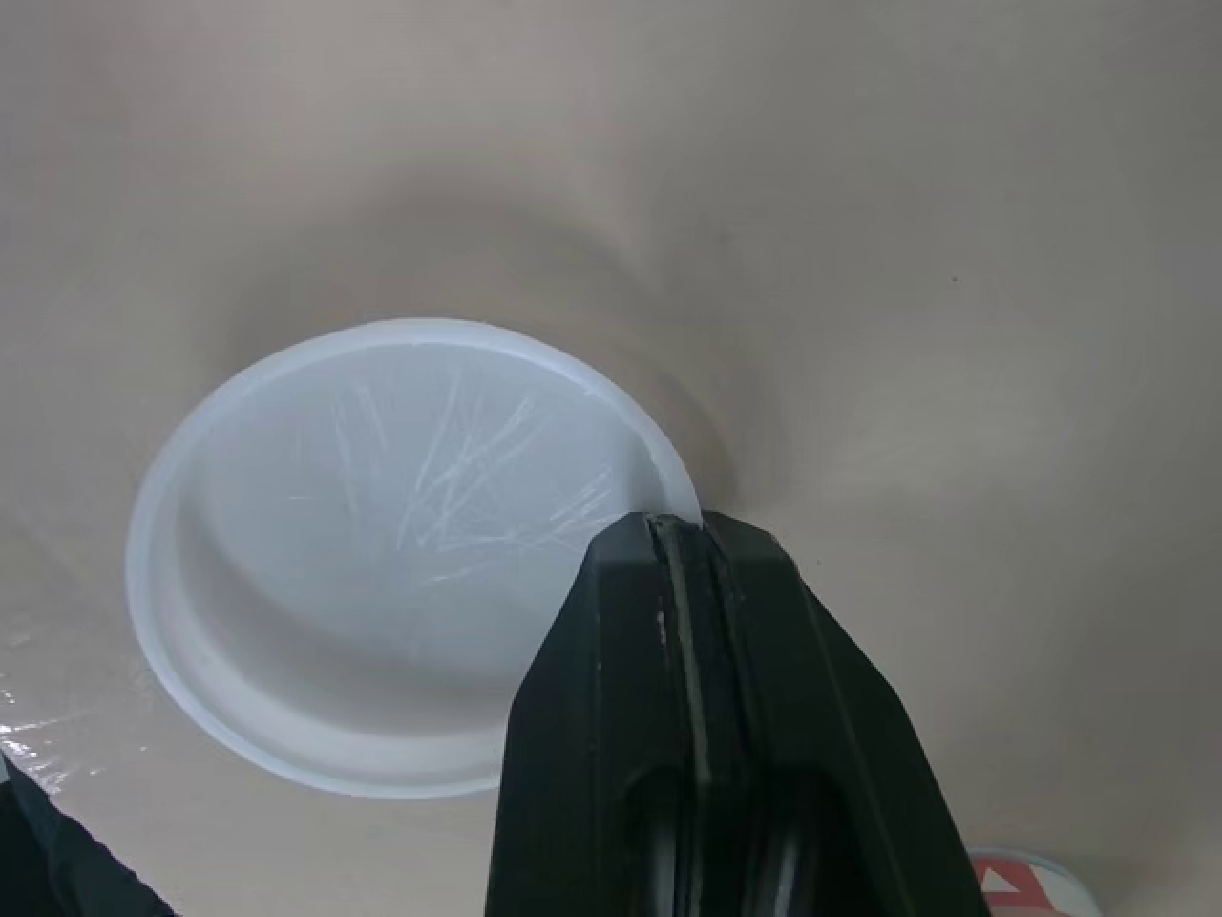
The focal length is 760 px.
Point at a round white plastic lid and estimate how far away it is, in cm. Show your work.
Position in the image: (367, 520)
Opposite edges: (229, 746), (537, 342)
Span in the image = √((537 − 229)² + (746 − 342)²) = 508 px
Actual span ≈ 6.7 cm
Distance = focal length × actual span ÷ span in the image = 760 × 6.7 ÷ 508 = 10.0 cm
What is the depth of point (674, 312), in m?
0.092
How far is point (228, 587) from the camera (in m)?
0.099
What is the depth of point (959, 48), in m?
0.082
